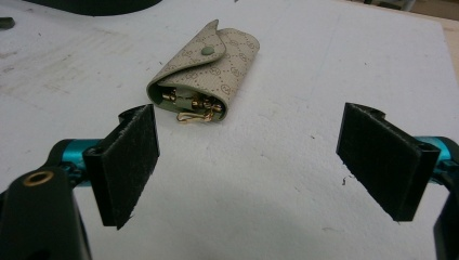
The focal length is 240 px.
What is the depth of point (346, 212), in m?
0.13
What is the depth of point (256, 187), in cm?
14.1
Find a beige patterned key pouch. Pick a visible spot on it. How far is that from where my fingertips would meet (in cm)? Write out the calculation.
Where the fingertips would meet: pixel (247, 143), depth ≈ 11.2 cm
Beige patterned key pouch: pixel (206, 67), depth ≈ 17.8 cm
Forward = object depth − fingertip depth = 17.8 − 11.2 = 6.6 cm
Right of the fingertips ≈ -2.6 cm
Down from the fingertips ≈ -5.3 cm
Straight-line distance = √(forward² + right² + down²) = √(6.6² + (-2.6)² + (-5.3)²) = 8.9 cm
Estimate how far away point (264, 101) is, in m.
0.20
